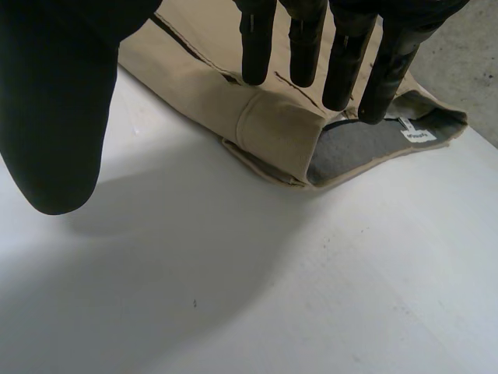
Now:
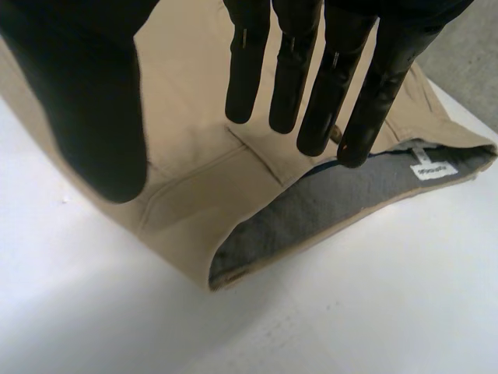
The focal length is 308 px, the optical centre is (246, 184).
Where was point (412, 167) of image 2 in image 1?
[402, 132]
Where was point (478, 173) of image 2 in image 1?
[452, 140]
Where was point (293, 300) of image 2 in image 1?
[335, 223]
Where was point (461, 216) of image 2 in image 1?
[443, 173]
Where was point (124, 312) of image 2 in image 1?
[211, 223]
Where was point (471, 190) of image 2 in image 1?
[446, 155]
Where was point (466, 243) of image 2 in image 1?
[450, 193]
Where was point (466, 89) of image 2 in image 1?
[431, 76]
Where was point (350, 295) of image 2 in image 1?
[375, 223]
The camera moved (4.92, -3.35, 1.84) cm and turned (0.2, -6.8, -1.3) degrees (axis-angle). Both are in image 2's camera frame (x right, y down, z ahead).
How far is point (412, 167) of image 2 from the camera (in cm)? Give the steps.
In image 1: (402, 132)
Lens distortion: small
Without the rotation = (402, 132) rotated by (-0.2, 6.8, 1.3) degrees = (452, 134)
Parallax in x = 452 − 412 = 40 px
Pixels from centre = 452 − 246 = 206 px
Depth = (focal length × move right − pixels from centre × move ahead) ÷ parallax = (308 × 4.92 − 206 × 1.84) ÷ 40 = (1515.36 − 379.04) ÷ 40 = 1136.32 ÷ 40 = 28.4 cm
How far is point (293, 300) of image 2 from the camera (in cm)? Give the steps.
In image 1: (335, 223)
Lens distortion: small
Without the rotation = (335, 223) rotated by (-0.2, 6.8, 1.3) degrees = (375, 228)
Parallax in x = 375 − 293 = 82 px
Pixels from centre = 375 − 246 = 129 px
Depth = (focal length × move right − pixels from centre × move ahead) ÷ parallax = (308 × 4.92 − 129 × 1.84) ÷ 82 = (1515.36 − 237.36) ÷ 82 = 1278 ÷ 82 = 15.6 cm
